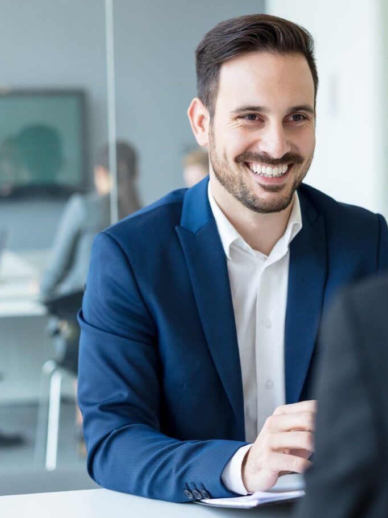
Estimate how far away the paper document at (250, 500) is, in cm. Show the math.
Edge pixels: (199, 504), (303, 490)
Physical size: about 14.8 cm
Size in pixels = sqrt((303 - 199)^2 + (504 - 490)^2) = 105 px
Focal length: about 840 px
Depth = focal length * physical size / size in pixels = 840 * 14.8 / 105 = 118.4 cm
